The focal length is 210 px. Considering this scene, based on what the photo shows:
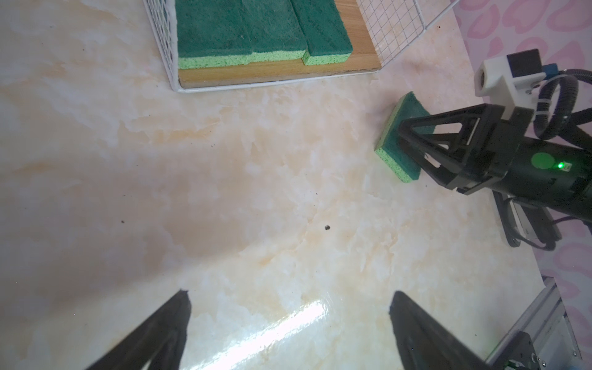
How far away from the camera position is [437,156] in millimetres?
225

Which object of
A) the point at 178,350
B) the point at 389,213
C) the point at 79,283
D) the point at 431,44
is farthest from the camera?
the point at 431,44

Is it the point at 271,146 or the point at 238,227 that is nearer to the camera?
the point at 238,227

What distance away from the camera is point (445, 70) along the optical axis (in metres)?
0.441

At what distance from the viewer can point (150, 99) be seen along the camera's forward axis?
184mm

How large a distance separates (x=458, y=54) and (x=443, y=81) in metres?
0.131

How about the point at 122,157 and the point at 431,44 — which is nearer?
the point at 122,157

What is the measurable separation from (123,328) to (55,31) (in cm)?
22.2

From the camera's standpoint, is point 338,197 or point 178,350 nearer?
point 178,350

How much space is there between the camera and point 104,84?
6.76 inches

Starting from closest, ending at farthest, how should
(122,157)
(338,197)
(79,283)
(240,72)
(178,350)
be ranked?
1. (178,350)
2. (79,283)
3. (122,157)
4. (240,72)
5. (338,197)

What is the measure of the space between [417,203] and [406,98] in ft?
0.499

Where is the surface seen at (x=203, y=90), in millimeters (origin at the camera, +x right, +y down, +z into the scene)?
(-83, -87, 204)

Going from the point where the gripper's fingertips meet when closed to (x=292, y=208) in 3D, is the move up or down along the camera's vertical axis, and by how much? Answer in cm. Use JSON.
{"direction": "up", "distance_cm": 2.7}

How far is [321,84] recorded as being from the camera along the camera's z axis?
0.276 metres

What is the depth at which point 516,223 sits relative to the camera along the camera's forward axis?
0.413 m

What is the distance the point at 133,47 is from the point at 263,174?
15.9cm

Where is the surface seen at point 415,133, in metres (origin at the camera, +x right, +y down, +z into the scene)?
(0.150, -0.056, 0.243)

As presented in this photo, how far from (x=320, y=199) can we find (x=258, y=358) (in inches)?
6.07

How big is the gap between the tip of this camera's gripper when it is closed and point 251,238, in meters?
0.110

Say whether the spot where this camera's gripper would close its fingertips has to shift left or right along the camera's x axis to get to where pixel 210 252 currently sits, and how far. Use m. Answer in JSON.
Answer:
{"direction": "left", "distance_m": 0.067}

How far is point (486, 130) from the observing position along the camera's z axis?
201 millimetres

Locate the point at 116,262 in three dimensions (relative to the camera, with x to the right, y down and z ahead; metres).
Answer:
(-0.127, 0.054, 0.153)

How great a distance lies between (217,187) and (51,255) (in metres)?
0.116

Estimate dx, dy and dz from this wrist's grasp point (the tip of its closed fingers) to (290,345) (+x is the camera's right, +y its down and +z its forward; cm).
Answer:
(0.3, 9.1, 10.1)

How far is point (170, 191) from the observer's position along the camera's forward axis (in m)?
0.177

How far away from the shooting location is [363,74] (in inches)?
12.54
